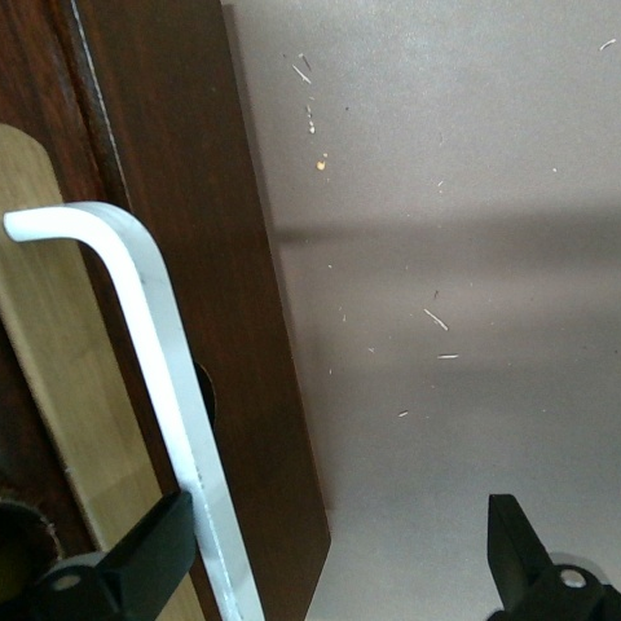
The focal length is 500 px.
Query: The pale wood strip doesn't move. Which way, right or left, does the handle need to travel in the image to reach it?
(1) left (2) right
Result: (1) left
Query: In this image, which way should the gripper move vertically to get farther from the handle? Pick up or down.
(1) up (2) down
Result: (2) down
